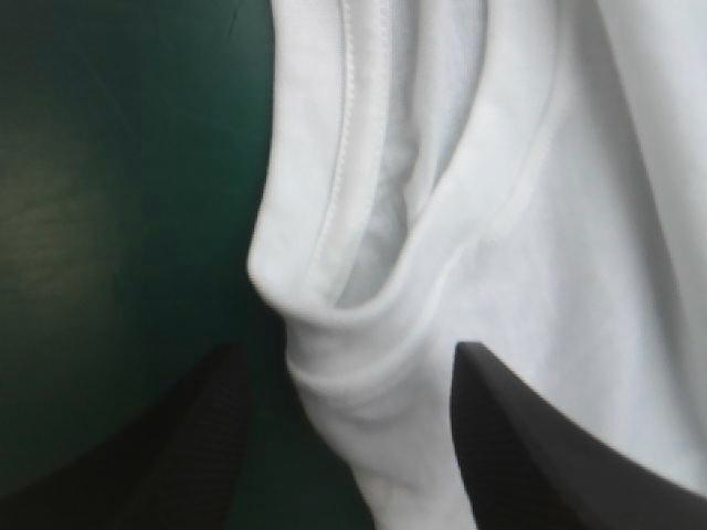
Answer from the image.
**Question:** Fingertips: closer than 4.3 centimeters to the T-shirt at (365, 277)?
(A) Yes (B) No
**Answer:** A

